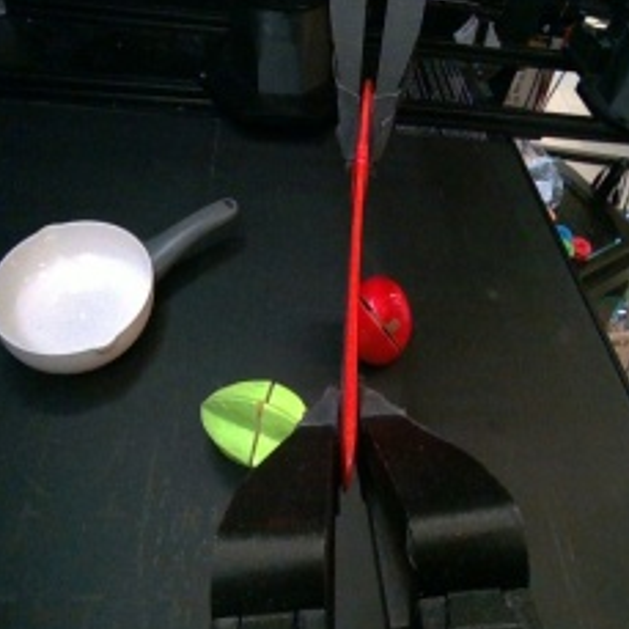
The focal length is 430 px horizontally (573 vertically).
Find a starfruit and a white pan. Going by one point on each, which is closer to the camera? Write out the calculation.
Starfruit: at (254, 413), depth ≈ 28.0 cm
White pan: at (67, 287), depth ≈ 35.7 cm
Comparison: 28.0 < 35.7
Answer: starfruit
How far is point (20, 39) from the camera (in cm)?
57.0
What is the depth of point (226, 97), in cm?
51.5
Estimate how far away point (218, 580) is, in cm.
6.9
